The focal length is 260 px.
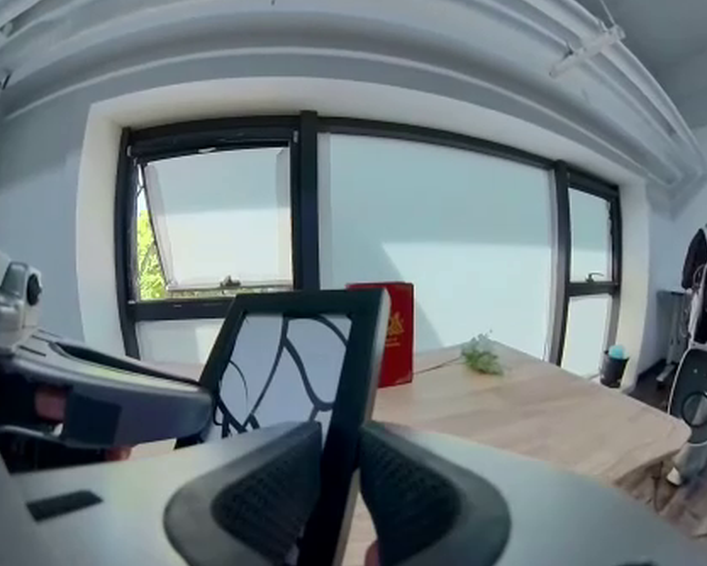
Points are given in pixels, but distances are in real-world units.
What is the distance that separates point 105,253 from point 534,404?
62.72 inches

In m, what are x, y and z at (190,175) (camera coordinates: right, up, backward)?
(-0.835, 0.570, -1.133)

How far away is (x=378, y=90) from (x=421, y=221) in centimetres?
66.7

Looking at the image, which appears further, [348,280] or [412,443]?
[348,280]

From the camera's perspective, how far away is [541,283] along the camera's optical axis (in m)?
1.552

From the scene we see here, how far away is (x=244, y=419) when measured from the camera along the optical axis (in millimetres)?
119

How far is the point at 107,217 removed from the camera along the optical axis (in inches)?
33.23

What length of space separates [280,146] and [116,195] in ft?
2.700

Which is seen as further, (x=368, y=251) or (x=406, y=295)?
(x=368, y=251)

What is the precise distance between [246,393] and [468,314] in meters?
1.502

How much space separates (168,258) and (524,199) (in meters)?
2.205

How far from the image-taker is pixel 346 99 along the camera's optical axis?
977 mm

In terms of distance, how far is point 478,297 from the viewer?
1.440m

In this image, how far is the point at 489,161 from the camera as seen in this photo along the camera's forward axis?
139.9cm

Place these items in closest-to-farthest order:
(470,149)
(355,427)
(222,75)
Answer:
(355,427)
(222,75)
(470,149)

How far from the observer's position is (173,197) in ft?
3.765

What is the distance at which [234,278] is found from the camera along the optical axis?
1355 mm

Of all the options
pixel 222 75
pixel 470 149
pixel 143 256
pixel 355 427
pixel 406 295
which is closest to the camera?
pixel 355 427

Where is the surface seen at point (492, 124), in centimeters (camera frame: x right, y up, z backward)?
(72.1, 82.1, -113.0)

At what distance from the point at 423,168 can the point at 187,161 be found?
1.240m

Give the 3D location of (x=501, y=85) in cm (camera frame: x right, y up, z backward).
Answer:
(73.4, 97.8, -100.1)

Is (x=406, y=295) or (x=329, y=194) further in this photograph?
(x=329, y=194)

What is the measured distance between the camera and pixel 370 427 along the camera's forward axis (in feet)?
0.314
